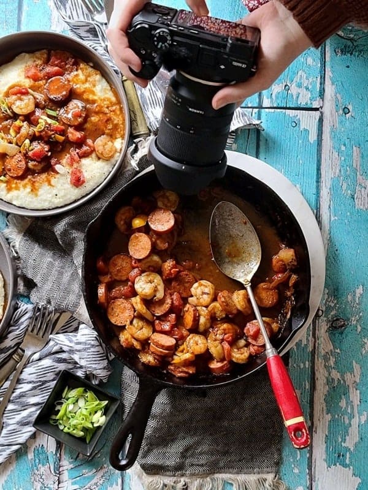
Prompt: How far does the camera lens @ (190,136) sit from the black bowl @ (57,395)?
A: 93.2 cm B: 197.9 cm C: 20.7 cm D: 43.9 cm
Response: D

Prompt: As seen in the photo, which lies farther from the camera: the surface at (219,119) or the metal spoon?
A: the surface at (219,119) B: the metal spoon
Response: B

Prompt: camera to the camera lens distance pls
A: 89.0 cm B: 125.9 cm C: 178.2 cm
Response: A

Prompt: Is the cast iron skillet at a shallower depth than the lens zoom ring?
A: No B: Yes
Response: A

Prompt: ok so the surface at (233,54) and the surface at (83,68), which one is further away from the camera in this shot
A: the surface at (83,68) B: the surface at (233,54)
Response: A

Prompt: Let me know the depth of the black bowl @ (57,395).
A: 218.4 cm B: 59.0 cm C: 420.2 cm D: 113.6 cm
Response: D

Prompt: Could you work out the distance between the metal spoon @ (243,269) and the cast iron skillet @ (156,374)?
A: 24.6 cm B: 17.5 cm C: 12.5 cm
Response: B

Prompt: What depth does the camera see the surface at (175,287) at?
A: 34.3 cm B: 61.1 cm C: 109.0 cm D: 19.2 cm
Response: C

